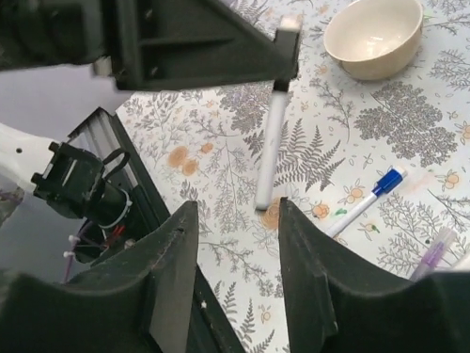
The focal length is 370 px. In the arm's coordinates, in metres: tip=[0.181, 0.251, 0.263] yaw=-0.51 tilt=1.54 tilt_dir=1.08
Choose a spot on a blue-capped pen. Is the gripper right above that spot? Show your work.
Blue-capped pen: pixel (391, 180)
Spot straight below the gripper: (379, 336)
Gap right in the picture ≈ 0.047 m
Gap up in the picture ≈ 0.142 m
Picture right, in the arm's axes = (cos(yaw), sin(yaw)) = (cos(-0.51), sin(-0.51)) = (0.873, -0.488)
Picture up, in the arm's axes = (-sin(yaw), cos(yaw)) = (0.488, 0.873)
Move = gap right * picture right + gap up * picture up = 0.047 * (0.873, -0.488) + 0.142 * (0.488, 0.873) = (0.110, 0.101) m
Target = tip + move = (0.181, 0.251) + (0.110, 0.101) = (0.291, 0.352) m
Distance to move = sqrt(0.110^2 + 0.101^2) = 0.149 m
Lined up (within 0.02 m)? 0.149 >= 0.02, so no
